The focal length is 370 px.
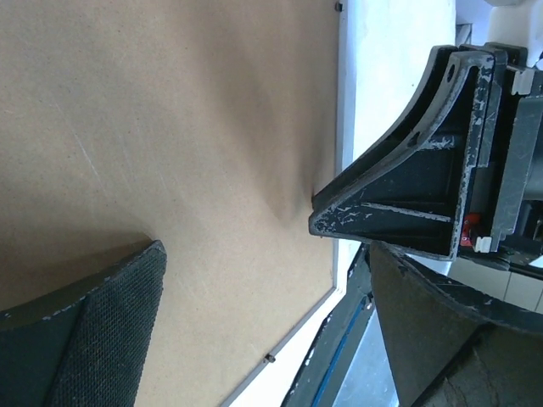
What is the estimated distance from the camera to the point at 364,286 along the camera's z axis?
42.0 cm

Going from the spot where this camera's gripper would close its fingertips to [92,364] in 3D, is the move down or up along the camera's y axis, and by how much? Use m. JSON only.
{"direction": "down", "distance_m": 0.019}

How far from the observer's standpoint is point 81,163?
116mm

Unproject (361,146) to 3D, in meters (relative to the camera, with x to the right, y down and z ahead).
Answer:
(0.080, -0.051, 0.330)

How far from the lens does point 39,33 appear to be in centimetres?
9.8

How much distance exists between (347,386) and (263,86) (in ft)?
1.340

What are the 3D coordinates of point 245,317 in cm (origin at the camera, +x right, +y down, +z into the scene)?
(-1.5, 6.7, 21.4)

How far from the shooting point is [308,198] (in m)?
0.246

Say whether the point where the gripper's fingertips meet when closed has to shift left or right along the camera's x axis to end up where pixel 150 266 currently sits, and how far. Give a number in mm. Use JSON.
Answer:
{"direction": "left", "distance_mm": 41}

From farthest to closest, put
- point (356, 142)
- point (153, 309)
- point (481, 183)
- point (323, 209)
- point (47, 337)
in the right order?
1. point (356, 142)
2. point (323, 209)
3. point (481, 183)
4. point (153, 309)
5. point (47, 337)

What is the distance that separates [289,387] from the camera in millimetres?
336

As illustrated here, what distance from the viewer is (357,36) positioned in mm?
276

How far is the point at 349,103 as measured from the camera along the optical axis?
0.828 feet

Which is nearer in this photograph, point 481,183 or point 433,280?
point 433,280

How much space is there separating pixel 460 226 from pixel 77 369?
0.172 metres

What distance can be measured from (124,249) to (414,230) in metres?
0.148

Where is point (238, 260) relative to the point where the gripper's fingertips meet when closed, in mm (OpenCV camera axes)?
(-15, 11, 48)

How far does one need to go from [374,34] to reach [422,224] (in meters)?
0.184

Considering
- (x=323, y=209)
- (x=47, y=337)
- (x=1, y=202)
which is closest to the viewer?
(x=47, y=337)

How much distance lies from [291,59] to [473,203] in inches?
4.68

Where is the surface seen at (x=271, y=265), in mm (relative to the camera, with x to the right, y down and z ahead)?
(0, 38, 226)

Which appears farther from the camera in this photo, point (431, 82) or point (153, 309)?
point (431, 82)

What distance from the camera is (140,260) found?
0.395 ft

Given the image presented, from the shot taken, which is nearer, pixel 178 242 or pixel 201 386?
pixel 178 242

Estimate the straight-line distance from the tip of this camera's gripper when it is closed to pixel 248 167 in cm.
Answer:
5.4

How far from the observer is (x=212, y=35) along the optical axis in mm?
149

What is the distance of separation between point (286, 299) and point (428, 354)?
16.0 centimetres
